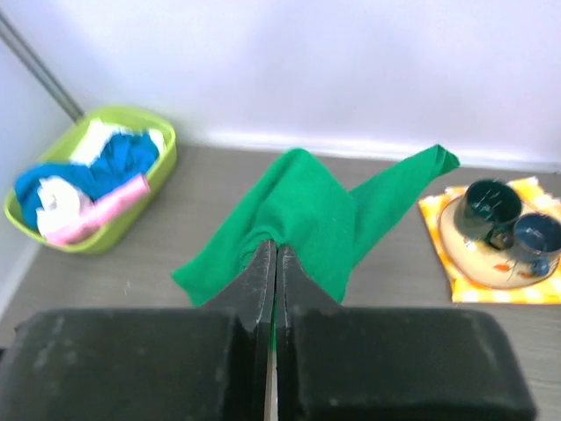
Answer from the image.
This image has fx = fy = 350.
- Give the 3D distance separating point (487,270) and point (524,387). Measure in millimeters. A rough figure will do. Just the number.
= 668
- Give the 3D distance separating point (227,77) and point (72,163). Measure in millimeters. A rough figure will do. Just the number.
= 432
- Give the 3D distance separating point (391,291) and point (436,223). Measure in millimeters. A rough figure will do. Just the number.
= 163
